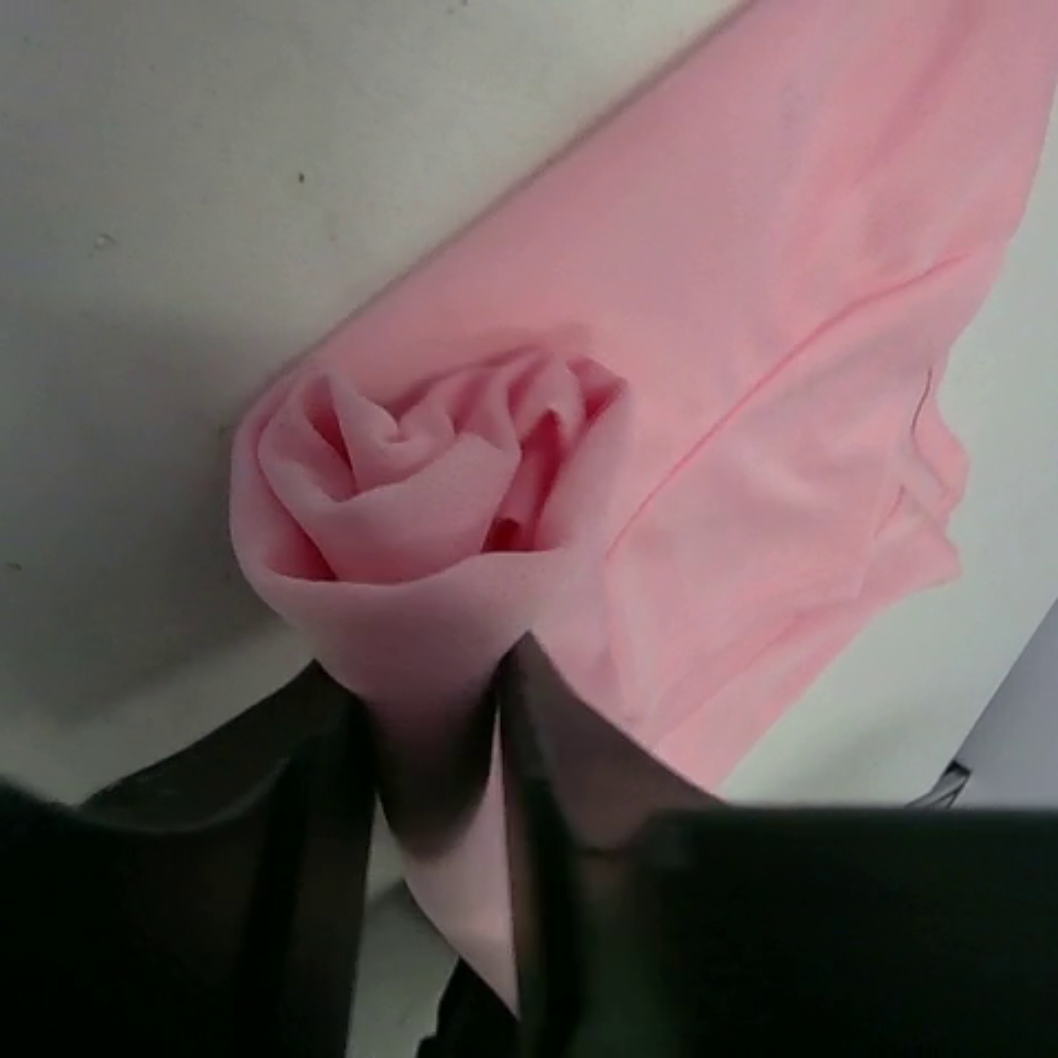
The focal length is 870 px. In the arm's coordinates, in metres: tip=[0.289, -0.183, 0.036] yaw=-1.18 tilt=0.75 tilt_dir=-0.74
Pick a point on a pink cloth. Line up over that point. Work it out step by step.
Pink cloth: pixel (772, 243)
Going straight down, the gripper lands at: (356, 564)
Error right in the picture ≈ 0.104 m
Error up in the picture ≈ 0.047 m
Picture right, in the arm's axes = (cos(yaw), sin(yaw)) = (cos(-1.18), sin(-1.18)) = (0.381, -0.925)
Picture up, in the arm's axes = (-sin(yaw), cos(yaw)) = (0.925, 0.381)
Move = error right * picture right + error up * picture up = 0.104 * (0.381, -0.925) + 0.047 * (0.925, 0.381) = (0.083, -0.078) m
Target = tip + move = (0.289, -0.183) + (0.083, -0.078) = (0.372, -0.261) m
Distance to move = sqrt(0.083^2 + (-0.078)^2) = 0.114 m
Lined up before moving (within 0.02 m)? 0.114 >= 0.02, so no
